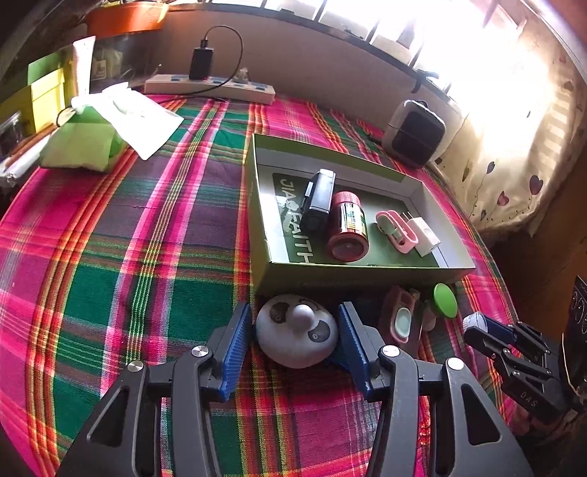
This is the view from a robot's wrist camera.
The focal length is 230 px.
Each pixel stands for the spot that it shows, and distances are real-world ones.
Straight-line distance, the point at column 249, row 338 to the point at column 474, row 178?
72 centimeters.

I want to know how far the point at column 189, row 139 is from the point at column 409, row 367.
28 centimeters.

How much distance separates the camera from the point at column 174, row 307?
11 centimeters.

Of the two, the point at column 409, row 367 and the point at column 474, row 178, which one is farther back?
The point at column 474, row 178.

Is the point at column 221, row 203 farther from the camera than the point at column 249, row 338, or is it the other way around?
The point at column 221, row 203.

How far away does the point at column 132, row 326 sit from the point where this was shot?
10 centimeters.

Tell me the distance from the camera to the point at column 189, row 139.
22 centimeters.

